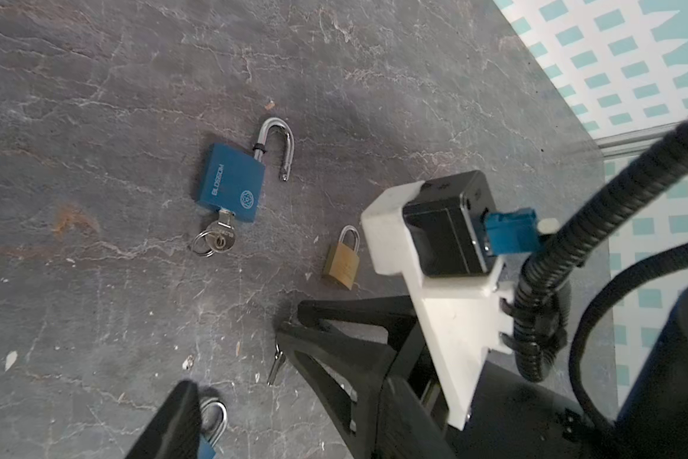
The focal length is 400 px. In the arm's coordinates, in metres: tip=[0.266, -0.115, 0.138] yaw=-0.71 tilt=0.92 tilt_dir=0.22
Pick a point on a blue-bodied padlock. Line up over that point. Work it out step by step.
Blue-bodied padlock: pixel (234, 173)
Spot straight below the gripper: (117, 340)
Error right in the image ~ 0.054 m
Error up in the image ~ 0.083 m
Image right, in the arm's axes = (cos(yaw), sin(yaw)) = (cos(-0.71), sin(-0.71)) = (0.758, -0.652)
Image up, in the arm's axes = (-sin(yaw), cos(yaw)) = (0.652, 0.758)
Move = error right * image right + error up * image up = 0.054 * (0.758, -0.652) + 0.083 * (0.652, 0.758) = (0.095, 0.028) m
New position = tip + move = (0.266, -0.115) + (0.095, 0.028) = (0.361, -0.087) m
Length of the move = sqrt(0.095**2 + 0.028**2) = 0.099 m
Lined up before the move (within 0.02 m)? 0.099 >= 0.02, so no
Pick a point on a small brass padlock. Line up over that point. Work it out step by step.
Small brass padlock: pixel (341, 267)
Spot straight below the gripper: (117, 340)
Error right in the image ~ 0.146 m
Error up in the image ~ 0.034 m
Image right, in the arm's axes = (cos(yaw), sin(yaw)) = (cos(-0.71), sin(-0.71)) = (0.758, -0.652)
Image up, in the arm's axes = (-sin(yaw), cos(yaw)) = (0.652, 0.758)
Move = error right * image right + error up * image up = 0.146 * (0.758, -0.652) + 0.034 * (0.652, 0.758) = (0.133, -0.069) m
New position = tip + move = (0.266, -0.115) + (0.133, -0.069) = (0.399, -0.184) m
Length of the move = sqrt(0.133**2 + (-0.069)**2) = 0.150 m
Lined up before the move (within 0.02 m)? 0.150 >= 0.02, so no
